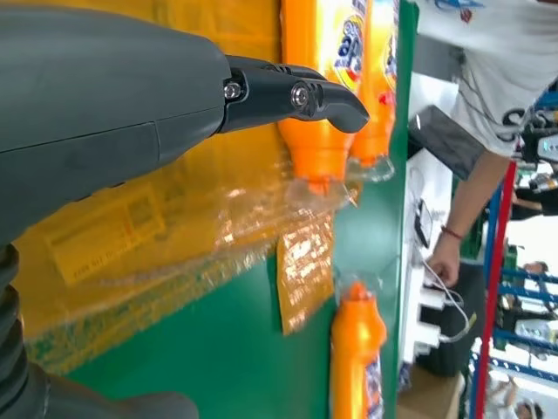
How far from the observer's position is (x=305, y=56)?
32.6cm

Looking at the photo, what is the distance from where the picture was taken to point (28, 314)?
0.665 ft

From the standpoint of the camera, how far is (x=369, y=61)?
41.6 centimetres

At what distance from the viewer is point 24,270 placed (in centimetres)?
19.9

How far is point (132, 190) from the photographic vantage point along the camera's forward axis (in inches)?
9.82
